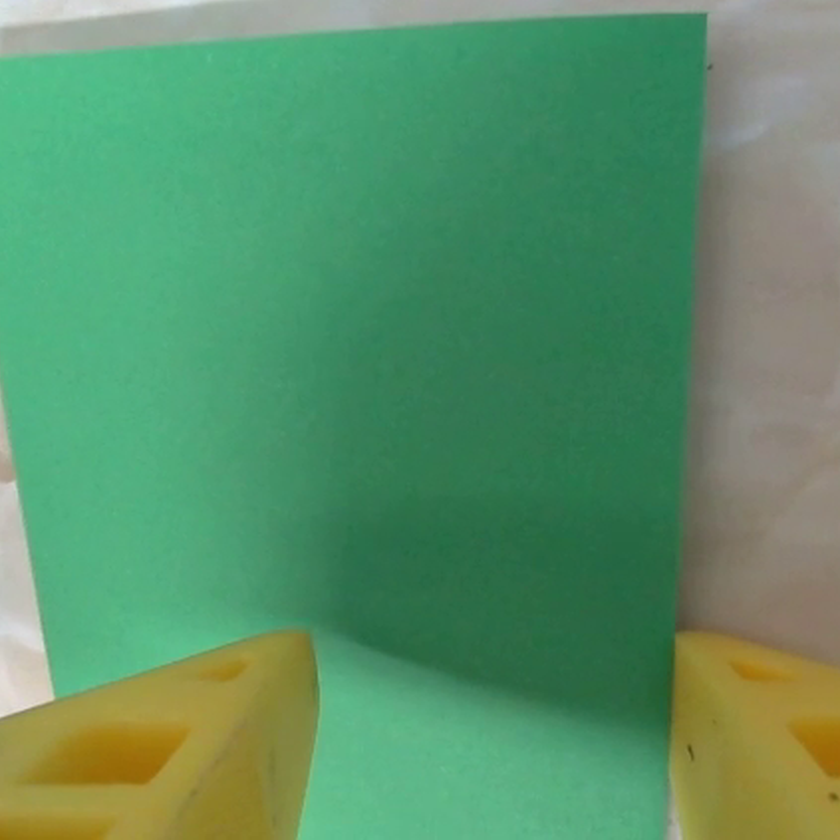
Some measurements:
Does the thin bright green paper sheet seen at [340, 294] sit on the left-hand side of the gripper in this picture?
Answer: Yes
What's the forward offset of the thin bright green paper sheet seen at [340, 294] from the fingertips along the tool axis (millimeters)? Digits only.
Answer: 19
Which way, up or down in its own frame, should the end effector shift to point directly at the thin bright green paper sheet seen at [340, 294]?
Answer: up
